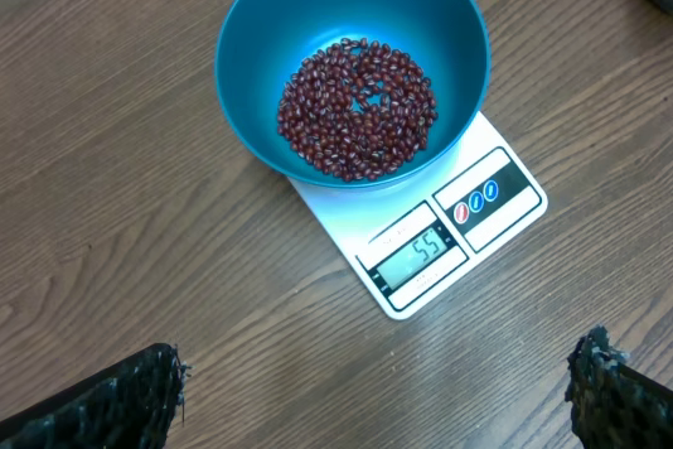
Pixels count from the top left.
The distance from the fingertips to the white scale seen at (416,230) is 21.6 cm.
The fingertips would draw even with the blue bowl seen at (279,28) after a forward move of 25.0 cm.
Taken left-right from the claw, the blue bowl is located 7.1 cm left.
The gripper's vertical error to the blue bowl, expressed in its own frame, is 6.9 cm up.
